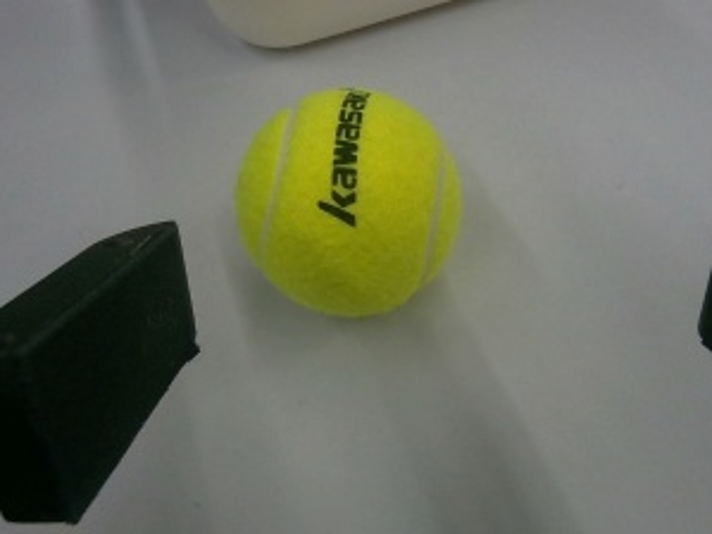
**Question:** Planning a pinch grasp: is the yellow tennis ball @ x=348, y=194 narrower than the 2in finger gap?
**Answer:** no

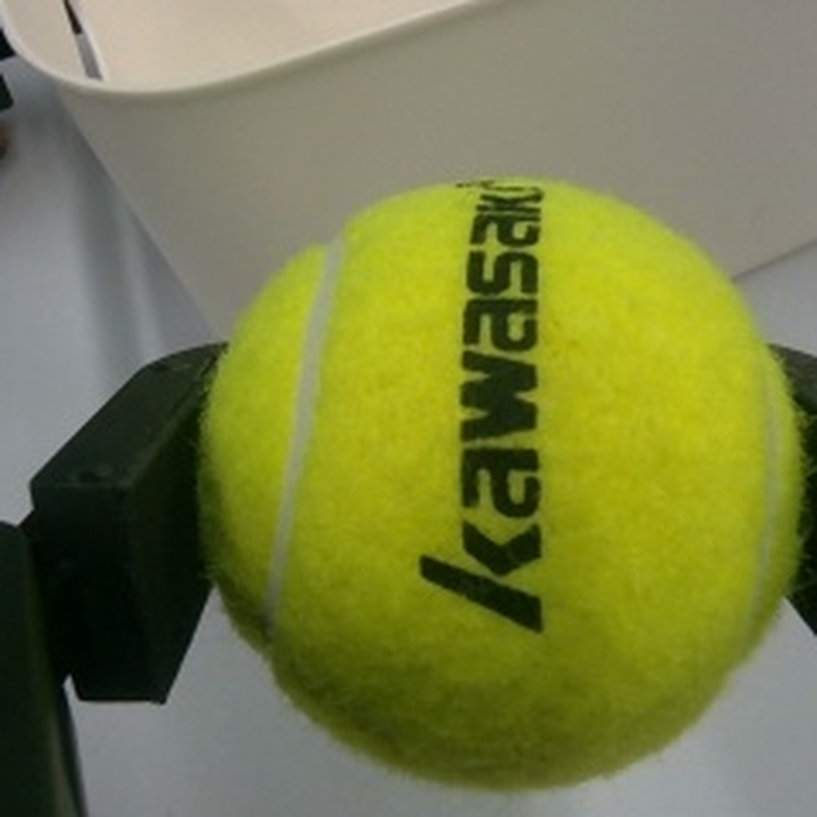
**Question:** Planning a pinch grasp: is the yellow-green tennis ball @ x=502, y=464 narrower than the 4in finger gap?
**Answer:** yes

